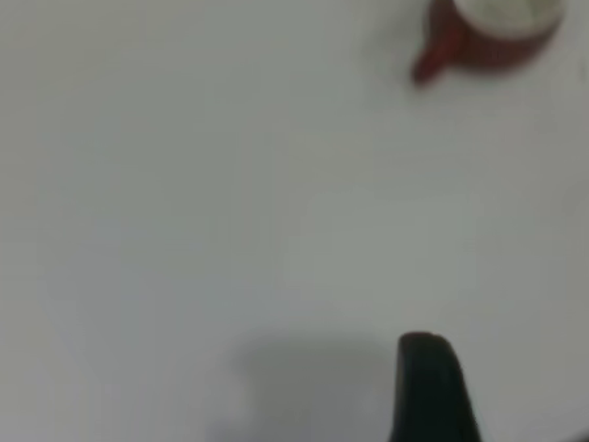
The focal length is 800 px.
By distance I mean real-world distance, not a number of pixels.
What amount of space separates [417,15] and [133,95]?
225 mm

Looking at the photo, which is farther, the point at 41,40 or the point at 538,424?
the point at 41,40

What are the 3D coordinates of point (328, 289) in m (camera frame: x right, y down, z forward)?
(0.025, 0.049, 0.579)

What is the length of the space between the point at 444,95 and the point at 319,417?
0.827ft

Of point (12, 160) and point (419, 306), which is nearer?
point (419, 306)

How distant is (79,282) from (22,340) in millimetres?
57

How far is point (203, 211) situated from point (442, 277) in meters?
0.180

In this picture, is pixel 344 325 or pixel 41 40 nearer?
pixel 344 325

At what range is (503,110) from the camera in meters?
0.592

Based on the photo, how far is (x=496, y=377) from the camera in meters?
0.561

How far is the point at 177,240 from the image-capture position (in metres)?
0.593

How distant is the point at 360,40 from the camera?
0.609 meters

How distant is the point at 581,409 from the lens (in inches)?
21.81

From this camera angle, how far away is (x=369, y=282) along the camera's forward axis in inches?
22.74

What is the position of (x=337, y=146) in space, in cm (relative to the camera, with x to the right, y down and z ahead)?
(3.2, -5.6, 59.7)

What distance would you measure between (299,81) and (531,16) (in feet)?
0.568

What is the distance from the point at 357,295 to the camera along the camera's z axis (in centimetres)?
57.7

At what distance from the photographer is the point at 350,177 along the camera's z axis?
59.2cm

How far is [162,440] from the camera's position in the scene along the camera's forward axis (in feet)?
1.868

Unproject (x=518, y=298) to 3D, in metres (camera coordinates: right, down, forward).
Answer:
(0.158, 0.055, 0.568)

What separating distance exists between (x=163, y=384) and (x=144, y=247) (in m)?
0.100
